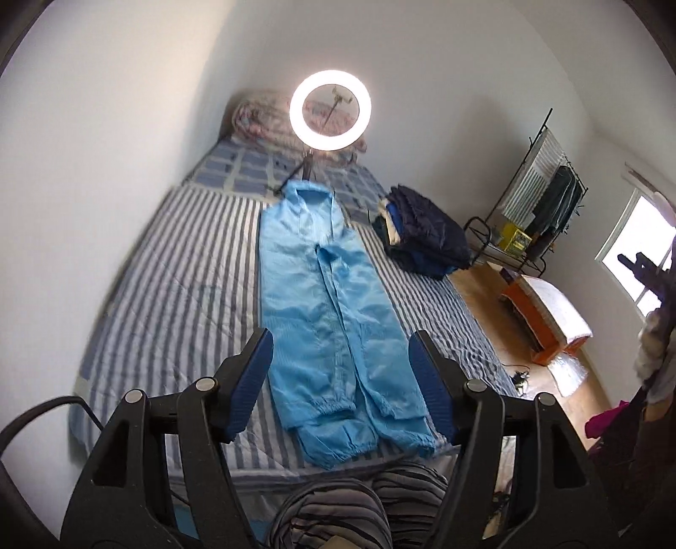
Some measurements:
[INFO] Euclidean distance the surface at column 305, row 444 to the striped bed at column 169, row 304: 12.8in
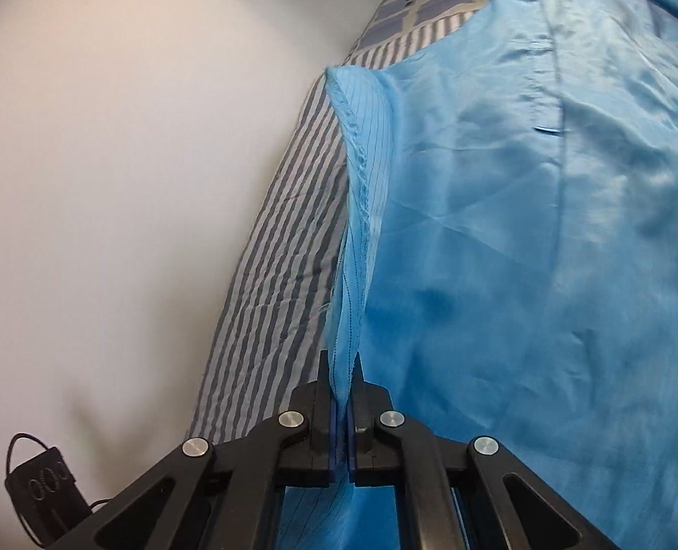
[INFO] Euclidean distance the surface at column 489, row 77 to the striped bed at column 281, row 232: 11.0in
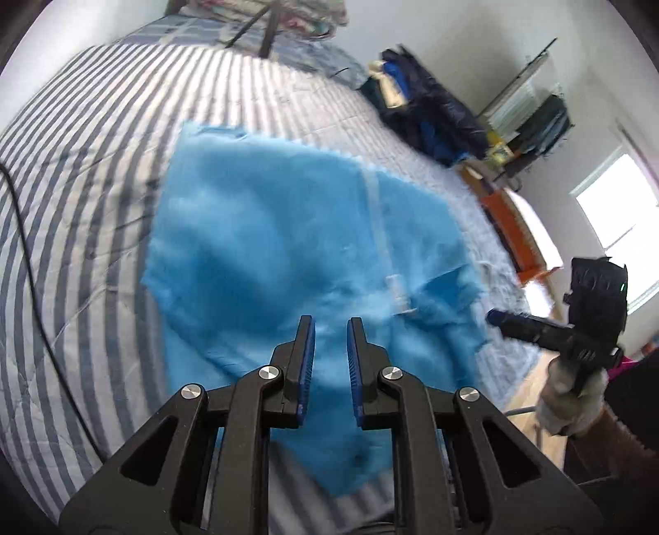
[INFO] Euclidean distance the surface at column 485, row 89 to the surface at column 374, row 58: 44.8in
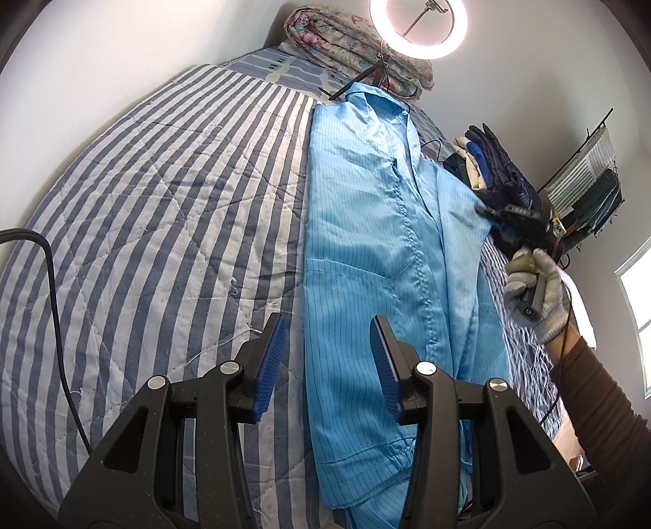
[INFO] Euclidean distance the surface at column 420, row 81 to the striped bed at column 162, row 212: 50.2in
